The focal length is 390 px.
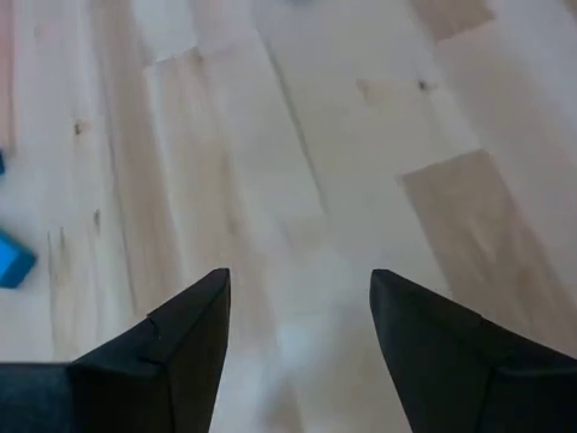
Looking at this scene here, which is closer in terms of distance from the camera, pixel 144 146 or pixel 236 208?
pixel 236 208

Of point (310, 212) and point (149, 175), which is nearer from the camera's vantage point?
point (310, 212)

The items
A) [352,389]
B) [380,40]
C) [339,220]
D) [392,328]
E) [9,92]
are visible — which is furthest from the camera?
[9,92]

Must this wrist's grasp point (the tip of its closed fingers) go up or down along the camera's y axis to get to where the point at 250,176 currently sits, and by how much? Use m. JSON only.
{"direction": "up", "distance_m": 0.044}

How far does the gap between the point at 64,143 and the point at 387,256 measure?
0.234 m

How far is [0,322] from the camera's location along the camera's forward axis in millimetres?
233

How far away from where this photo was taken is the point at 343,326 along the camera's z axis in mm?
196

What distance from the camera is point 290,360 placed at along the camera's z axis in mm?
195

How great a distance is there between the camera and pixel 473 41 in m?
0.234

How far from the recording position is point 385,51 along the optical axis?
243mm

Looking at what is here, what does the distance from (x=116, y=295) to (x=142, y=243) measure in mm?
34

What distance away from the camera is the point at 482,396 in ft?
0.202

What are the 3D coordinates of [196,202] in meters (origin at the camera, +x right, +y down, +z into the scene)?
(-0.056, -0.008, 0.234)

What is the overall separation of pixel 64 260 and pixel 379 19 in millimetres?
253

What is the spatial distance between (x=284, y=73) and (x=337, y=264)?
0.129 m

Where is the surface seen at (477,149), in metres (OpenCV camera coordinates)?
(0.100, -0.035, 0.212)

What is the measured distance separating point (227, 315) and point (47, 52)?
316 millimetres

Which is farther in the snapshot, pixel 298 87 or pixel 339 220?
pixel 298 87

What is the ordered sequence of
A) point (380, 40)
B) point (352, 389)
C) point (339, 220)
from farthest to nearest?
point (380, 40) → point (339, 220) → point (352, 389)

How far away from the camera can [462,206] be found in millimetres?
204

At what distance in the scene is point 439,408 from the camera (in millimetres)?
74

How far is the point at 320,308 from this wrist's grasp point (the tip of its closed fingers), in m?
0.095

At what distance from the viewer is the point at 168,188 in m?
0.241

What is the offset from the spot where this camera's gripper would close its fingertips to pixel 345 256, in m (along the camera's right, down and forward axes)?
(0.026, 0.001, 0.097)

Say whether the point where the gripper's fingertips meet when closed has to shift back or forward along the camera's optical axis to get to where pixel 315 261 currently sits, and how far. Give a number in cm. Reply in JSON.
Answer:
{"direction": "forward", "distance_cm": 9.9}

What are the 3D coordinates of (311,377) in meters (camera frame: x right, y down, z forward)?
(0.011, 0.079, 0.190)

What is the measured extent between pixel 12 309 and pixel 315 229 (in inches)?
7.75
